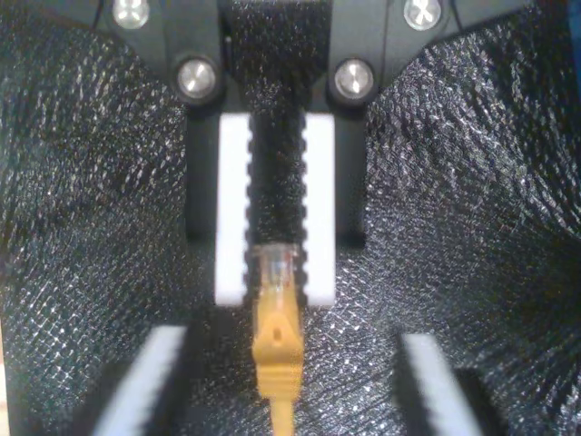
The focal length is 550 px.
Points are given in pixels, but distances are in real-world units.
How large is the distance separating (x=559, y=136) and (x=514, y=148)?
0.041m

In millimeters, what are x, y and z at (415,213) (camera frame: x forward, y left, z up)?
(474, -101, 2)

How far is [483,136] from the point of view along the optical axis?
1.561 feet

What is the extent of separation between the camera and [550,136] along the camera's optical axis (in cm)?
47.8

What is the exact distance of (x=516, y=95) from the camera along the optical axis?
477 millimetres

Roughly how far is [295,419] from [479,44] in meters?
0.357

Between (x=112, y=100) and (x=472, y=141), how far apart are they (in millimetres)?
311

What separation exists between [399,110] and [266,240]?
0.524ft

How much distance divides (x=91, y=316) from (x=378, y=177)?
271 mm

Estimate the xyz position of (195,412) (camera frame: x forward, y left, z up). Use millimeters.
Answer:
(465, 85, -164)

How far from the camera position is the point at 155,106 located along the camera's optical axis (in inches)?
18.76

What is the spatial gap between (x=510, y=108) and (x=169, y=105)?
29.3 centimetres

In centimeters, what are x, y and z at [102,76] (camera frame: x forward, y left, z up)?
(47.8, 16.7, 12.0)

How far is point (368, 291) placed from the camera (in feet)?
1.546

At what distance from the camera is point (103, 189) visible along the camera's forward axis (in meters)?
0.475

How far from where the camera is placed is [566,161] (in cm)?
47.8

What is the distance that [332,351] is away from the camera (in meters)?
0.468

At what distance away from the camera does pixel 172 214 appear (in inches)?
18.64
